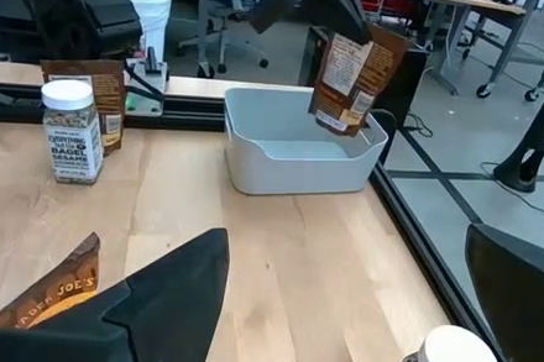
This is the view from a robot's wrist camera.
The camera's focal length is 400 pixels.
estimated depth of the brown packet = 0.442 meters.
